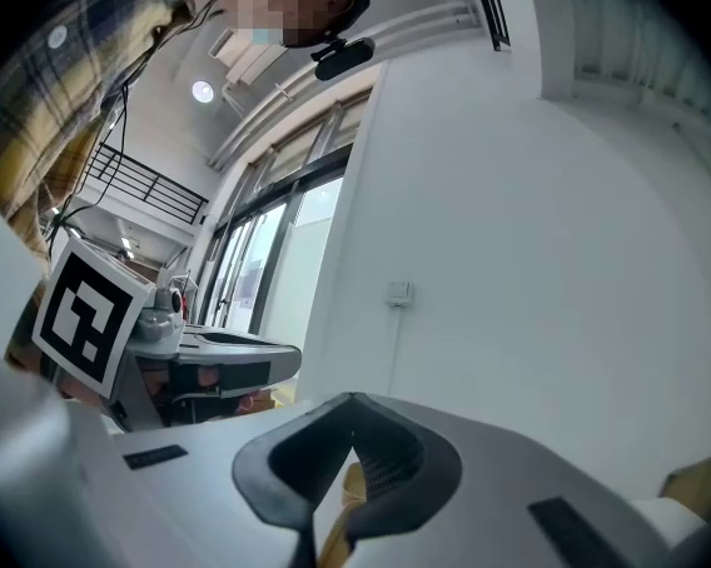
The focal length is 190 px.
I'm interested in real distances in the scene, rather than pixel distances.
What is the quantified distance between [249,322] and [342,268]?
1.225 m

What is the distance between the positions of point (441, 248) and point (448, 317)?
23.9 centimetres

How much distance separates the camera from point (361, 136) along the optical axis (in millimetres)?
1130

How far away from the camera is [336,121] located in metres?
2.380

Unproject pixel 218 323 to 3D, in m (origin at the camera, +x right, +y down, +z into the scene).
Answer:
(-1.656, 0.455, 1.965)

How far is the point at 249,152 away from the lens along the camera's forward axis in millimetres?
3515

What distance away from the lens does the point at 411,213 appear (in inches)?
28.75

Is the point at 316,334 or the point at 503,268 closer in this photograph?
the point at 503,268

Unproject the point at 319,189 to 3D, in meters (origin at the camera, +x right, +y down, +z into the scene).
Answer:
(-0.369, -0.989, 1.864)

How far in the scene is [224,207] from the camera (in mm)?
3525

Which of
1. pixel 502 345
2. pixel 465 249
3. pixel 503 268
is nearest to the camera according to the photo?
pixel 502 345

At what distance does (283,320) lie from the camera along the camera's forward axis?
145.4 cm

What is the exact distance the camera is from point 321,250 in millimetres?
1476

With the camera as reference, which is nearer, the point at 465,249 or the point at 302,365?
the point at 465,249

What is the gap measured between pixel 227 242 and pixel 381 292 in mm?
3141

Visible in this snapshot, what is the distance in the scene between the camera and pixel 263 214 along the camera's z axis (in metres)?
2.313

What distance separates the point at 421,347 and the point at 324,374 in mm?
381

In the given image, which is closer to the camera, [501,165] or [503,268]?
[503,268]

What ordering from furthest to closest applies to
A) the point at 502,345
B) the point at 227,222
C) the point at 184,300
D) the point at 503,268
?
the point at 227,222 > the point at 184,300 > the point at 503,268 > the point at 502,345

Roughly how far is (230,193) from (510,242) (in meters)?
4.895

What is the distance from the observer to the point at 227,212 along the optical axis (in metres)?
3.467

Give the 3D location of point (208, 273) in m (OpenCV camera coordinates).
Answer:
(-2.512, -0.216, 2.775)

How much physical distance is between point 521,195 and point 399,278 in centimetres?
54.4
